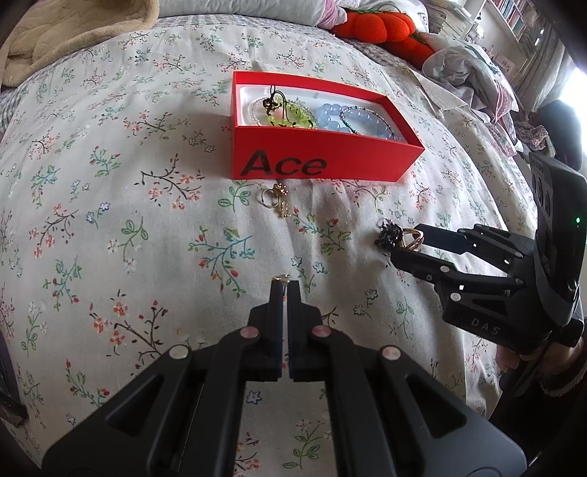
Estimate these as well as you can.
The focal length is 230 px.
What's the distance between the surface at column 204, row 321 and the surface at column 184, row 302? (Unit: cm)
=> Roughly 1.8 centimeters in a straight line.
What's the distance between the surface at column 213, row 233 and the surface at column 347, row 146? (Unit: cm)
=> Roughly 12.3 centimeters in a straight line.
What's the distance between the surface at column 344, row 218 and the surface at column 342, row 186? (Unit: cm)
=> Roughly 3.6 centimeters in a straight line.
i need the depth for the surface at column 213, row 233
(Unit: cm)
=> It's 15.7 centimeters away.
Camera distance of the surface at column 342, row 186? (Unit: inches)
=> Estimated at 7.9 inches.
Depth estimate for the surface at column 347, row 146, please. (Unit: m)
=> I'd say 0.167 meters.
